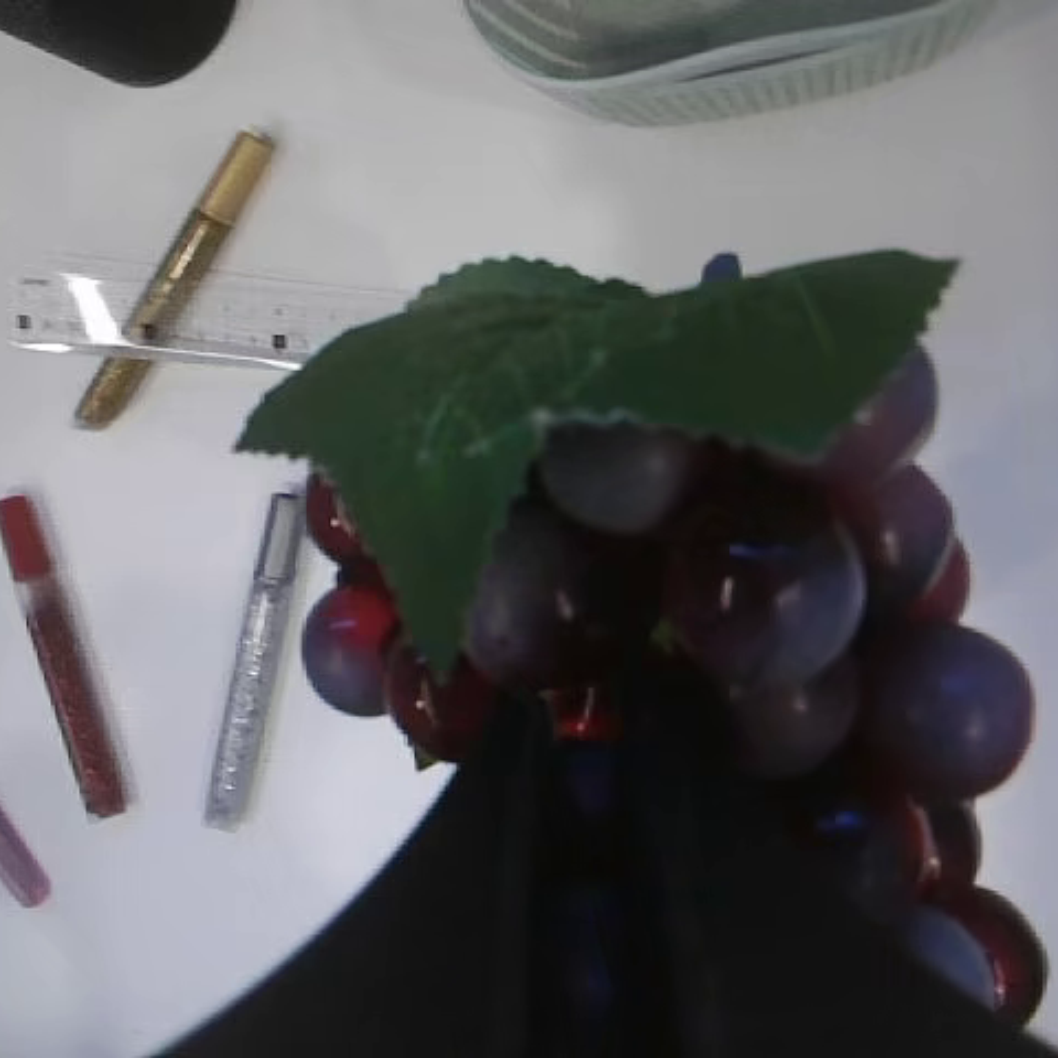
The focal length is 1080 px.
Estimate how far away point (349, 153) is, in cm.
39.0
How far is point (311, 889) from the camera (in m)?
0.414
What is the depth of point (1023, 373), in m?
0.335
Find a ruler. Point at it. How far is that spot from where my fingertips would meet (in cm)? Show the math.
Where the fingertips would meet: pixel (582, 714), depth ≈ 12.1 cm
Ruler: pixel (247, 320), depth ≈ 40.2 cm
Ahead = object depth − fingertip depth = 40.2 − 12.1 = 28.1 cm
Right of the fingertips ≈ -12.7 cm
Down from the fingertips ≈ -8.7 cm
Distance = √(ahead² + right² + down²) = √(28.1² + (-12.7)² + (-8.7)²) = 32.0 cm
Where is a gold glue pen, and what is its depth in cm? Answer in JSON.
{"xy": [188, 258], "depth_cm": 39.8}
